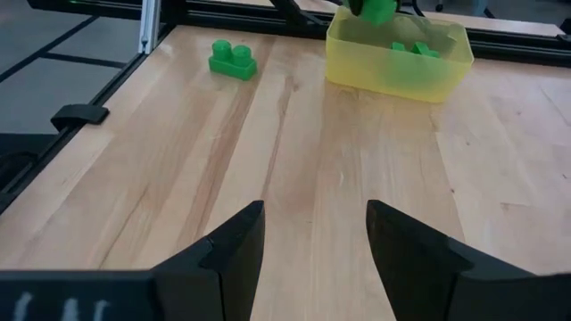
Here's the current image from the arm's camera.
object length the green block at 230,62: 6.4 centimetres
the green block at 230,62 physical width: 4.1 centimetres
